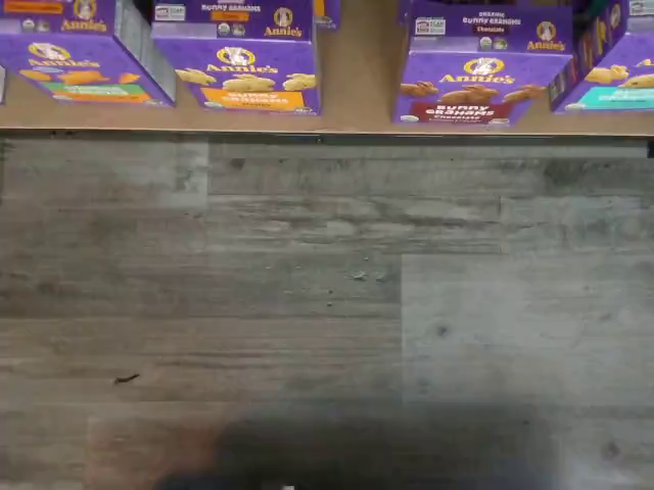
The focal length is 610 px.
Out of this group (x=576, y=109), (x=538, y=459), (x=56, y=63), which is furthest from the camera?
(x=538, y=459)

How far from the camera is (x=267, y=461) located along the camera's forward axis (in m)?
0.765

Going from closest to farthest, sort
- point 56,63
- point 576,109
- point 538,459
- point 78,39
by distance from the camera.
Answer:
point 78,39, point 56,63, point 576,109, point 538,459

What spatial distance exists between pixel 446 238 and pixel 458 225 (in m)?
0.023

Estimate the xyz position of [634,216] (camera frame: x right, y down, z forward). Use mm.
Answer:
(377, -50, 785)

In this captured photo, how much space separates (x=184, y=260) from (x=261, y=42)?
34.1cm

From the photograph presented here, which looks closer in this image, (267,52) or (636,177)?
(267,52)

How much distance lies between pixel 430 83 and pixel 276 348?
1.228 ft

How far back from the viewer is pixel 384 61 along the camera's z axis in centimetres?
73.4

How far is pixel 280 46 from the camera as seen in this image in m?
0.541

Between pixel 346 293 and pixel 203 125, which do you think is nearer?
pixel 203 125

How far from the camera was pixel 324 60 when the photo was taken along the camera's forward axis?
0.736m

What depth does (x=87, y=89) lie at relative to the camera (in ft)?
2.197

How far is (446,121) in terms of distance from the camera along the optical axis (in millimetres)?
708

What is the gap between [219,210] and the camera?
79.1 centimetres

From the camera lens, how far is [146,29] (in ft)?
2.009

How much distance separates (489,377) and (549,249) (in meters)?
0.178

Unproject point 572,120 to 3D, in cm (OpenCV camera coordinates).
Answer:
(27.7, -15.8, 72.4)

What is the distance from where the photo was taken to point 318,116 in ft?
2.401

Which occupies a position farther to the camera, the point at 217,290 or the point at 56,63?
the point at 217,290

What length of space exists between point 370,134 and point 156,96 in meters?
0.248

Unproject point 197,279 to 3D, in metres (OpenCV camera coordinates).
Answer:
(-0.176, 0.029, 0.783)

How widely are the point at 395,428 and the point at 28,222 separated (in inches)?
21.00
